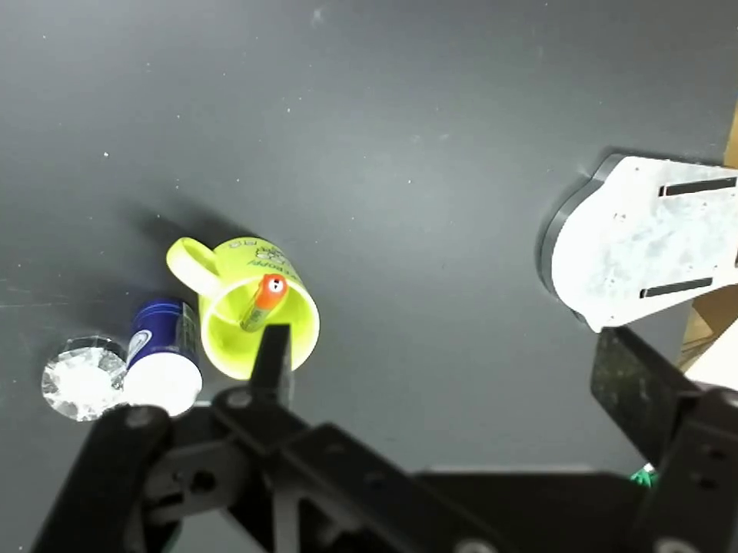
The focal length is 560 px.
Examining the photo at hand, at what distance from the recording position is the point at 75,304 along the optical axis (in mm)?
452

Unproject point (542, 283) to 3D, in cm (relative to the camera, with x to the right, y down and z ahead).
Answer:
(18.1, 0.7, 60.2)

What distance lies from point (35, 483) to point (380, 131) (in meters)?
0.442

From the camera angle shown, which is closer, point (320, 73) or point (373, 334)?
point (320, 73)

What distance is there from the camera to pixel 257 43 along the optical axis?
1.399 ft

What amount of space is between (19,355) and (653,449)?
0.476 meters

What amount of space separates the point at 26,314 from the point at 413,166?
0.347 meters

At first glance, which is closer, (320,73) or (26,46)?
(26,46)

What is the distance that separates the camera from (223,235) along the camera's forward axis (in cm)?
47.0

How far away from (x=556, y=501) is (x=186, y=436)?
6.8 centimetres

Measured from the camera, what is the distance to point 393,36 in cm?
45.8

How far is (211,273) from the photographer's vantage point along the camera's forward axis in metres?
0.398

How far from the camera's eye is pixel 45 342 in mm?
455

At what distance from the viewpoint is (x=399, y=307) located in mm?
554

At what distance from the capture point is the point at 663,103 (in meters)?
0.567

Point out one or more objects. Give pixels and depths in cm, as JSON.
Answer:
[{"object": "marker", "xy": [269, 293], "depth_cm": 38.3}]

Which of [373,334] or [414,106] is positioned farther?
[373,334]

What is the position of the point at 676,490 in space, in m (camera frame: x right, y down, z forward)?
(0.045, 0.031, 0.084)
